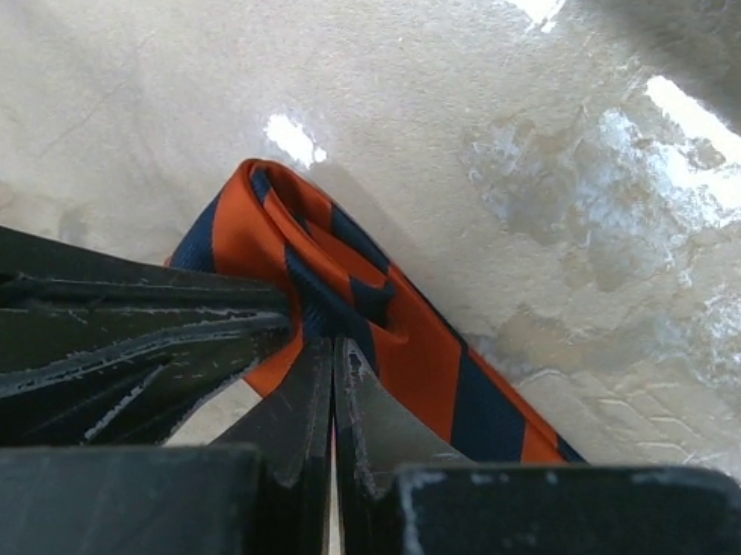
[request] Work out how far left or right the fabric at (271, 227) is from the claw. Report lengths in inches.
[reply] Just about 0.6 inches to the left.
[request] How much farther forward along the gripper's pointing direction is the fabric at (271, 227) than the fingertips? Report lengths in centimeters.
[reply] About 2.2 centimeters.
